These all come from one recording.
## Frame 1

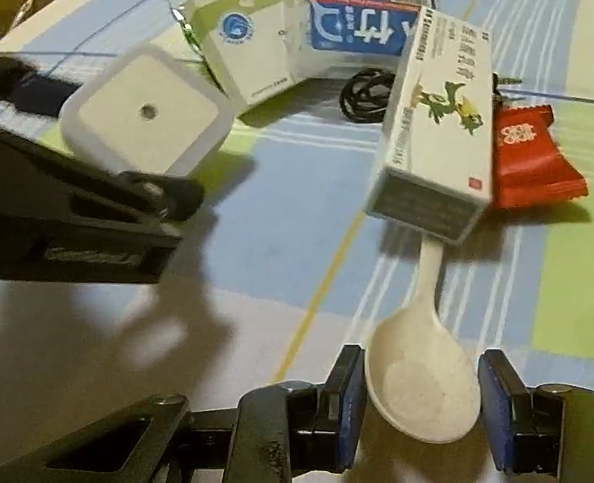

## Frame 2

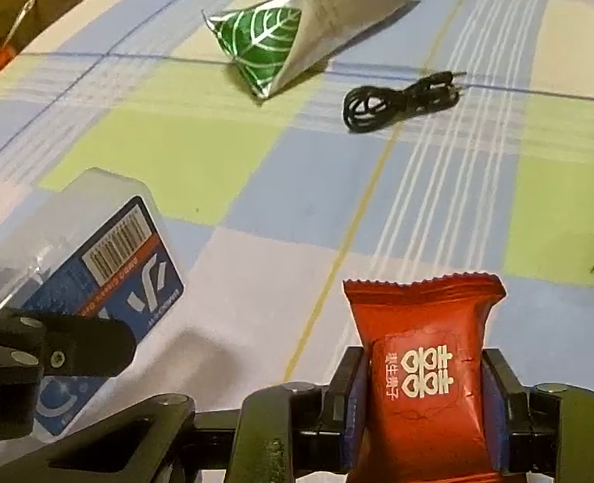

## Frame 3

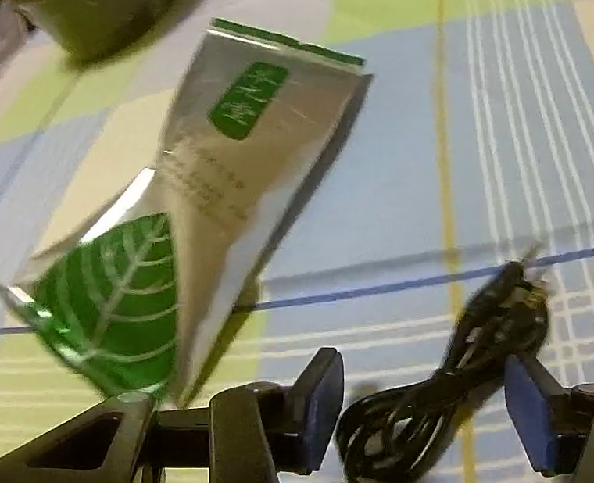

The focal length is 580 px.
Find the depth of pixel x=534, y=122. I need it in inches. 8.9 inches
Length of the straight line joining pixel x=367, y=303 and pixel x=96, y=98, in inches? 11.2 inches
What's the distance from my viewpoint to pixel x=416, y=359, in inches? 7.0 inches
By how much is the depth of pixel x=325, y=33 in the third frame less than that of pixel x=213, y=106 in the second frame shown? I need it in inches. 2.6 inches
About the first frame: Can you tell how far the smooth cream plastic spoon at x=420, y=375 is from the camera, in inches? 5.8 inches
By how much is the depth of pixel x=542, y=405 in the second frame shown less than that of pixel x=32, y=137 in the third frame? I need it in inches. 11.7 inches
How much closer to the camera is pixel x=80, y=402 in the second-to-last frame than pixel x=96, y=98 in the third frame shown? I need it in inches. 8.3 inches
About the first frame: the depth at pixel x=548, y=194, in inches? 8.3 inches
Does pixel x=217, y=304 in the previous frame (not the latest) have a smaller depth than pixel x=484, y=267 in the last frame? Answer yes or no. no
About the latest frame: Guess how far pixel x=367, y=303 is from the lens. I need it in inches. 7.8 inches
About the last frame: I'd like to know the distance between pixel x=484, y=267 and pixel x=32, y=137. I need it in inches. 13.3 inches
